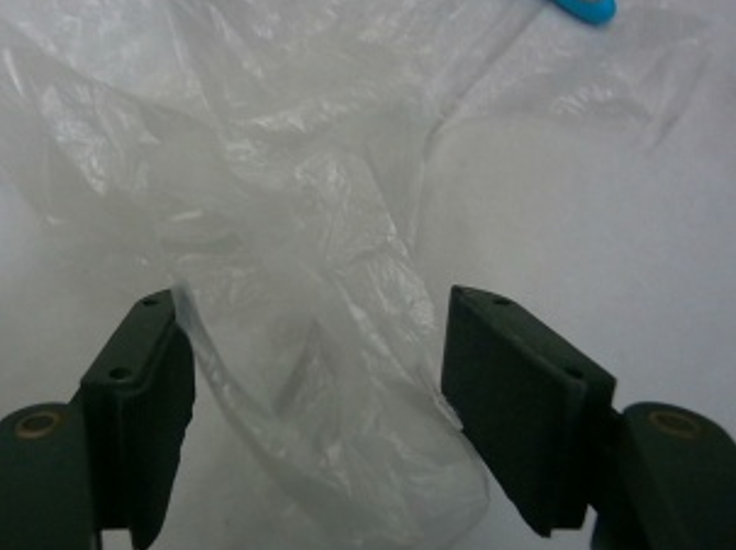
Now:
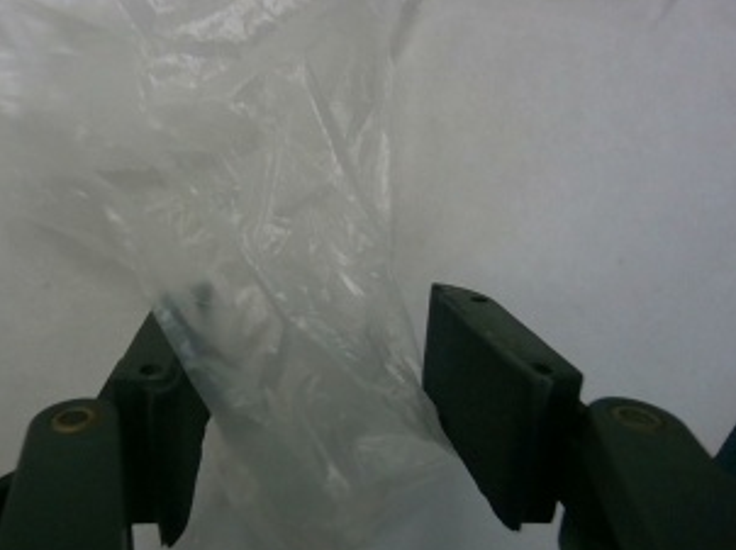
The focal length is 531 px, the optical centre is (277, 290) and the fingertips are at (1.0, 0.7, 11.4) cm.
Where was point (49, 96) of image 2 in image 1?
[134, 175]
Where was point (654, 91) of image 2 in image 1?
[651, 206]
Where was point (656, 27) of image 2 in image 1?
[652, 153]
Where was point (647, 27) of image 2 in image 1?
[644, 152]
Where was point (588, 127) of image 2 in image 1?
[593, 234]
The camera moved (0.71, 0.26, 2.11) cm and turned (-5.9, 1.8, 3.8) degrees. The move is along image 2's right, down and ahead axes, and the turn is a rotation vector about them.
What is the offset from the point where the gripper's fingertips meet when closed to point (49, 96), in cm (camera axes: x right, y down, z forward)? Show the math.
In image 1: (134, 175)
Lens distortion: small
Corrected for the turn = (134, 175) rotated by (5.9, -1.8, -3.8) degrees = (102, 126)
Disparity in x = 102 - 49 = 53 px
Pixels from centre = 102 - 277 = -175 px
Depth = (focal length * move right - pixels from centre * move ahead) / disparity = (531 * 0.71 - (-175) * 2.11) / 53 = (377.01 - (-369.25)) / 53 = 746.26 / 53 = 14.1 cm
Right of the camera = (x - centre x) * depth / focal length = (49 - 277) * 14.1 / 531 = -6.1 cm
Down from the camera = (y - centre y) * depth / focal length = (96 - 290) * 14.1 / 531 = -5.2 cm
From the fingertips = (right, down, depth) - fingertips = (-6.1, -5.2, 14.1) - (1.0, 0.7, 11.4) = (-7.1, -5.9, 2.7) cm
Is that point where the fingertips would close? no
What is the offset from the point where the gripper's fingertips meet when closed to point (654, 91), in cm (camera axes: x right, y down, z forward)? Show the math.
In image 1: (651, 206)
Lens distortion: small
Corrected for the turn = (651, 206) rotated by (5.9, -1.8, -3.8) degrees = (627, 127)
Disparity in y = 127 - 91 = 36 px
Pixels from centre = 127 - 290 = -163 px
Depth = (focal length * move down - pixels from centre * move ahead) / disparity = (531 * 0.26 - (-163) * 2.11) / 36 = (138.06 - (-343.93)) / 36 = 481.99 / 36 = 13.4 cm
Right of the camera = (x - centre x) * depth / focal length = (654 - 277) * 13.4 / 531 = 9.5 cm
Down from the camera = (y - centre y) * depth / focal length = (91 - 290) * 13.4 / 531 = -5.0 cm
From the fingertips = (right, down, depth) - fingertips = (9.5, -5.0, 13.4) - (1.0, 0.7, 11.4) = (8.5, -5.7, 2.0) cm
Is that point where the fingertips would close? no
